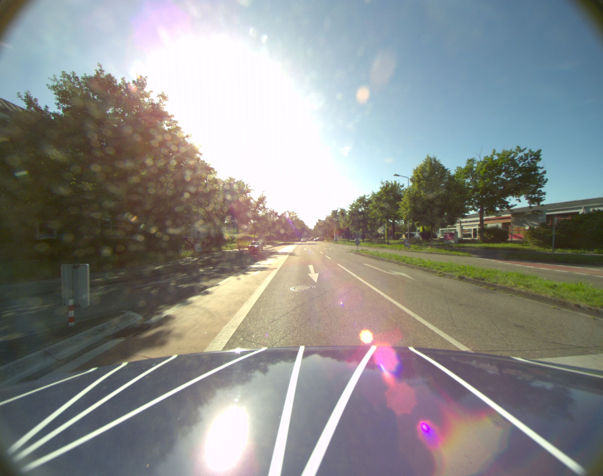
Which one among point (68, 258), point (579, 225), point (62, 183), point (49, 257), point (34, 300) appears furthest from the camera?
point (579, 225)

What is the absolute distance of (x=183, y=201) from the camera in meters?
12.7

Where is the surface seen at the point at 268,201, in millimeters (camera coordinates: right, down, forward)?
(-6526, -7408, 40057)

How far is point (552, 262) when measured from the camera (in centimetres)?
1307

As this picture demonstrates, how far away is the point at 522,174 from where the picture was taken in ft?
67.7

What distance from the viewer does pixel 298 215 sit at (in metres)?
69.1

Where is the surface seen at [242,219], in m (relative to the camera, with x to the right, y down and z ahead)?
(-7.73, -2.64, 27.13)

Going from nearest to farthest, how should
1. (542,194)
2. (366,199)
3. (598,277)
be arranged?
(598,277) → (542,194) → (366,199)

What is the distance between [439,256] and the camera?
17.9 m

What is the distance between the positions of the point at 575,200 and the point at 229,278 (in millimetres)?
48806

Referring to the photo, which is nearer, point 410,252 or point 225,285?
point 225,285

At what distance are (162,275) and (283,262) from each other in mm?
7176

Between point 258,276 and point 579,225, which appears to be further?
point 579,225

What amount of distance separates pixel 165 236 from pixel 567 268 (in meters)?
27.5

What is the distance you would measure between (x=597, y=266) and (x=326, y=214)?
58990 millimetres

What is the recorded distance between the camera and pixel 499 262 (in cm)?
1314

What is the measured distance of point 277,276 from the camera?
9566 mm

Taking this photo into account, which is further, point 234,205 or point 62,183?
point 234,205

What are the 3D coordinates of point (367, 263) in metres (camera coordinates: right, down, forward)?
(4.00, 1.43, 13.10)

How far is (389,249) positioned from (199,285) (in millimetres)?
23674

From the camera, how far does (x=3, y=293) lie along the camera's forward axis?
24.6 feet

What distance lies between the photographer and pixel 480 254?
18.1 metres

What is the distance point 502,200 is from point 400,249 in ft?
34.9
